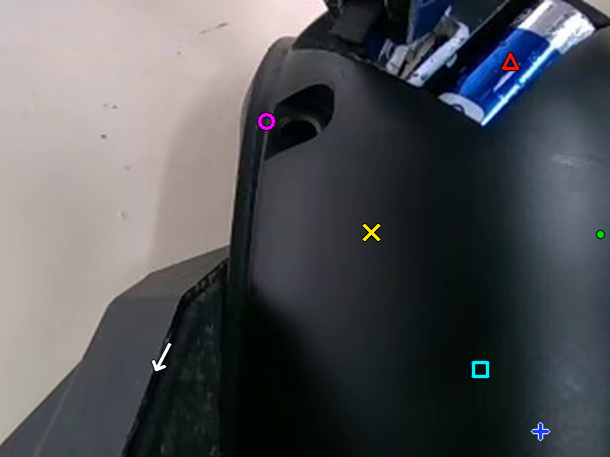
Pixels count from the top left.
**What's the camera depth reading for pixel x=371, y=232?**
84 millimeters

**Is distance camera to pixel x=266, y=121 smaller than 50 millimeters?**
no

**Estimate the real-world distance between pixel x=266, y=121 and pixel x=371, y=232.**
19 millimeters

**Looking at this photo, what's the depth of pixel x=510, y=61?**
95 millimeters

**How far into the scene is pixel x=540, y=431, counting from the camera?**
74 millimeters

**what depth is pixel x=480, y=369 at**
77 millimeters

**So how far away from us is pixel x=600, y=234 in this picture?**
81 millimeters

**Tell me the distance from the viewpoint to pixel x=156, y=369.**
69 millimeters

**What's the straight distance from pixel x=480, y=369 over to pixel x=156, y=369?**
30 millimeters

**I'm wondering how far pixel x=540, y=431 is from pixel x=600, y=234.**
22 millimeters

